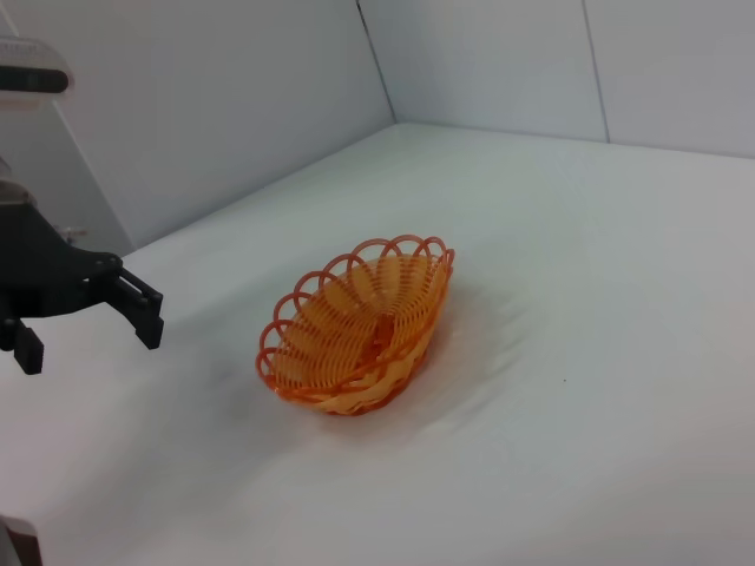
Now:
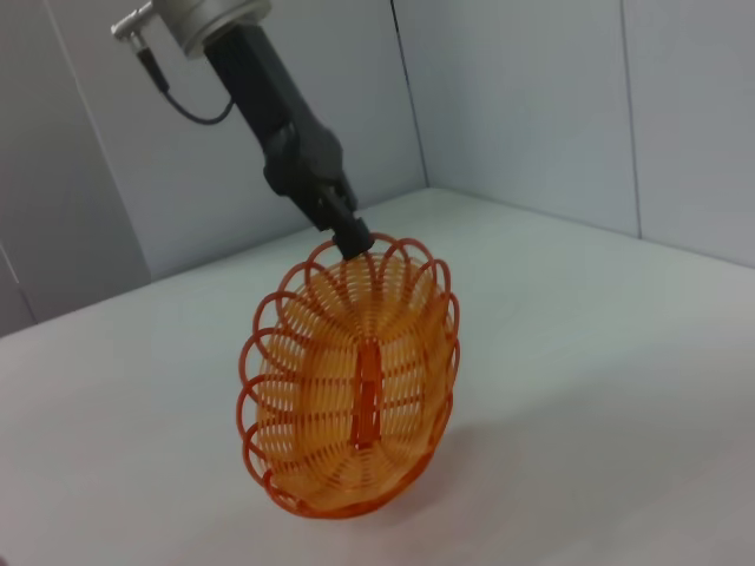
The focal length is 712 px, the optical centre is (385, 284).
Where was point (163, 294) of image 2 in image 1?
[148, 259]
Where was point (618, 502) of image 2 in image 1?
[606, 379]
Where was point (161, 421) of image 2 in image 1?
[164, 372]
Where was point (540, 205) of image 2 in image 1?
[508, 125]
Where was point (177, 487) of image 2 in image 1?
[189, 427]
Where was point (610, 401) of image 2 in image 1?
[591, 293]
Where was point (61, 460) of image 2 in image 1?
[73, 420]
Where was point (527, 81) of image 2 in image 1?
[481, 0]
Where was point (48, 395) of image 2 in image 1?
[51, 365]
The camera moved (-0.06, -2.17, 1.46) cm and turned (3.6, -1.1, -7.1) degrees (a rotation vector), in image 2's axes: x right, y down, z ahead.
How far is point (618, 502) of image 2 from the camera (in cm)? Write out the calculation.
In image 1: (606, 379)
Lens distortion: small
Corrected for the turn = (606, 379) rotated by (-3.6, 1.1, 7.1) degrees = (607, 454)
Disparity in y = 454 - 502 = -48 px
Pixels from centre = 454 - 284 = 170 px
Depth = (focal length * move down - pixels from centre * move ahead) / disparity = (712 * (-2.17) - 170 * 1.46) / (-48) = (-1545.04 - 248.2) / (-48) = -1793.24 / (-48) = 37.4 cm
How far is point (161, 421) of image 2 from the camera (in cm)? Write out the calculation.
In image 1: (164, 372)
Lens distortion: small
Corrected for the turn = (164, 372) rotated by (-3.6, 1.1, 7.1) degrees = (165, 390)
Disparity in y = 390 - 421 = -31 px
Pixels from centre = 390 - 284 = 106 px
Depth = (focal length * move down - pixels from centre * move ahead) / disparity = (712 * (-2.17) - 106 * 1.46) / (-31) = (-1545.04 - 154.76) / (-31) = -1699.8 / (-31) = 54.8 cm
